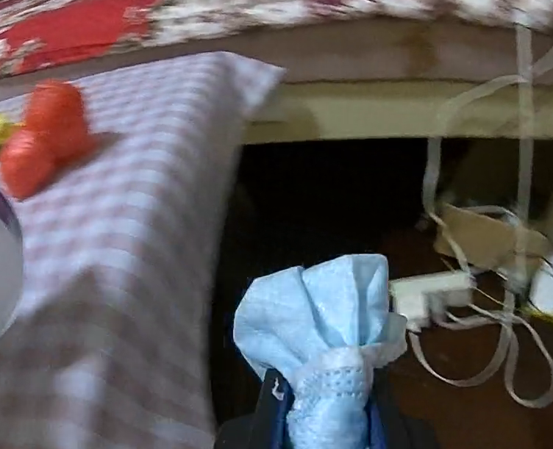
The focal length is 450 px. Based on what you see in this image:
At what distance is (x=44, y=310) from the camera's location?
238 mm

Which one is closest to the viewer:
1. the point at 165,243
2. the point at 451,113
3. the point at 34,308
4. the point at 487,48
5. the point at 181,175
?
the point at 34,308

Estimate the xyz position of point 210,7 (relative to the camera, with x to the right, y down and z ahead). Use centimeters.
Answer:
(-9.3, -29.0, 55.2)

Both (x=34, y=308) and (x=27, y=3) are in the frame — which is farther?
(x=27, y=3)

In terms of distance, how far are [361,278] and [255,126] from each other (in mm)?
580

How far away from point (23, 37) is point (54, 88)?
411 millimetres

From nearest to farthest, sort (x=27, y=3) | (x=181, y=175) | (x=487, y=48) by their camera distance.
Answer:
(x=181, y=175), (x=487, y=48), (x=27, y=3)

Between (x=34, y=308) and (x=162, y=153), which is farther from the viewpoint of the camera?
(x=162, y=153)

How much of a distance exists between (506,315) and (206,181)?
1.833 ft

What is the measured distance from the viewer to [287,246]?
87.8 centimetres

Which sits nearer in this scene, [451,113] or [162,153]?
[162,153]

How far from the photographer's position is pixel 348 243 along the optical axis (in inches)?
34.42

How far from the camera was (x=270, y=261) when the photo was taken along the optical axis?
84.3cm

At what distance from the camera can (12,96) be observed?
0.61 metres

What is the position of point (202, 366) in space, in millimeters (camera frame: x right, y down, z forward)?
(-53, 99, 305)

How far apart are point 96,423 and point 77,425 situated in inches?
0.43

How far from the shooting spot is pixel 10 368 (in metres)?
0.21

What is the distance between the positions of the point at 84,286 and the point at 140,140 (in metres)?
0.17

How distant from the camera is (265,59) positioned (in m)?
0.59

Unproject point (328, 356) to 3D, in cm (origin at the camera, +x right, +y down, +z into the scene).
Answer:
(1.2, 3.1, 10.3)

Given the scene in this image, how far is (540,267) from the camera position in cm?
72.5

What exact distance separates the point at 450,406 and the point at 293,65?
0.54 m

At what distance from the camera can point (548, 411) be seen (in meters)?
0.55
